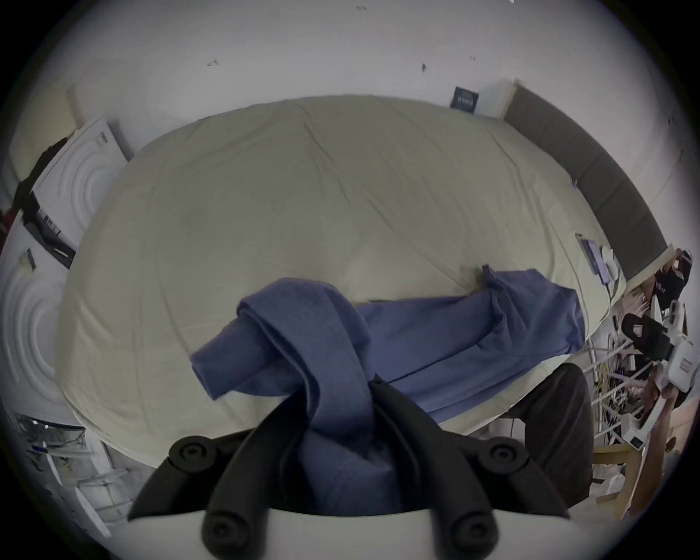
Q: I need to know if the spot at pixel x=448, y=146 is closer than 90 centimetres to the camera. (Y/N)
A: Y
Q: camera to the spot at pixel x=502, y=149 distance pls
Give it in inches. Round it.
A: Approximately 21 inches.
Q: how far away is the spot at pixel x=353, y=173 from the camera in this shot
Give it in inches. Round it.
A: About 14 inches from the camera.
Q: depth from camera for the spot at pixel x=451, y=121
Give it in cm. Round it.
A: About 59 centimetres.
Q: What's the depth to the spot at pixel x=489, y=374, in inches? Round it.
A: Looks like 8 inches.
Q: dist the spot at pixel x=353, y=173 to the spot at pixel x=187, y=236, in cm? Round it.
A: Somewhere around 32 centimetres.
